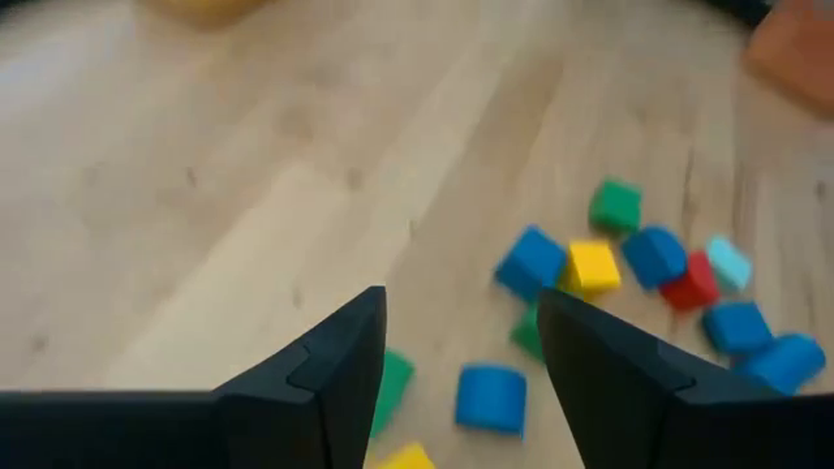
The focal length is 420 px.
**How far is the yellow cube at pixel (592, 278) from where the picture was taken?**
25.3 cm.

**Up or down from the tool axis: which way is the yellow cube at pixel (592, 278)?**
Down.

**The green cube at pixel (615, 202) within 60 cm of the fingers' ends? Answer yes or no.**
Yes.

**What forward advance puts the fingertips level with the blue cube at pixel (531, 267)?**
13.0 cm.

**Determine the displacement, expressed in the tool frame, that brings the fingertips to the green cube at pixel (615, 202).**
Right: 12.9 cm; down: 2.3 cm; forward: 19.7 cm.

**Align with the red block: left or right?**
Right.

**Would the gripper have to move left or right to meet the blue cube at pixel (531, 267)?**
Right.

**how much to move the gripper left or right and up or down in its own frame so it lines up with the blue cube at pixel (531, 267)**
Right: 5.4 cm; down: 4.5 cm.

